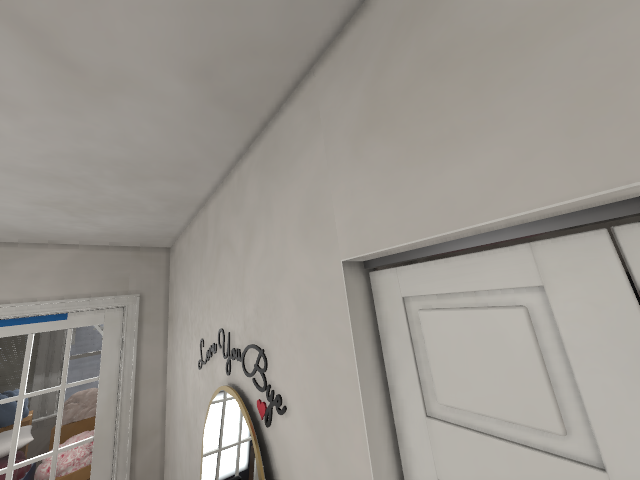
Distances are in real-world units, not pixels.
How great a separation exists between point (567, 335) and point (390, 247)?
0.845 ft

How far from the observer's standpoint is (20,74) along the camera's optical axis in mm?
570

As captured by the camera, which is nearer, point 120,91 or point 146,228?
point 120,91

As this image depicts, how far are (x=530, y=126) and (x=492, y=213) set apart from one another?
0.113 m

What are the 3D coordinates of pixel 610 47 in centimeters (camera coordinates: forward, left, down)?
(24.3, -30.7, -20.4)

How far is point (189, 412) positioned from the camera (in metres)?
1.379

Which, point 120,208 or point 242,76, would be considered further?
point 120,208

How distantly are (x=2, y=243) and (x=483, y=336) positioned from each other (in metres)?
2.763

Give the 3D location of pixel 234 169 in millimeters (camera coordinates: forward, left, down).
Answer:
(1056, 394, -325)

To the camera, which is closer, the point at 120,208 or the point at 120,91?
the point at 120,91

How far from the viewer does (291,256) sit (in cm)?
66.6

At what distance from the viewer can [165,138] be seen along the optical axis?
0.839m

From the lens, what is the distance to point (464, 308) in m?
0.399

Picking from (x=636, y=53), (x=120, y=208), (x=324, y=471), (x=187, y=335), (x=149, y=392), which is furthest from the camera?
(x=149, y=392)

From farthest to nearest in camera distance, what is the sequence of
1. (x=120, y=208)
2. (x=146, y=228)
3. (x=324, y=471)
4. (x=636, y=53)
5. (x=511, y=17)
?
(x=146, y=228)
(x=120, y=208)
(x=324, y=471)
(x=511, y=17)
(x=636, y=53)

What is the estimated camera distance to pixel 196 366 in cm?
132.6

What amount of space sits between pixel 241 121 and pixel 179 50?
257mm

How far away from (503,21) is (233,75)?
0.611m

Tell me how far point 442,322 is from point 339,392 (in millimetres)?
267

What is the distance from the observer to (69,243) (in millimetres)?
1790

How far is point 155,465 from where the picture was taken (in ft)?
5.927

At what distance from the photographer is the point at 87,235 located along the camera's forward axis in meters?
1.673

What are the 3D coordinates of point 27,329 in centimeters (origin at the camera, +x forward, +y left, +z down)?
(157.4, 200.7, 61.4)
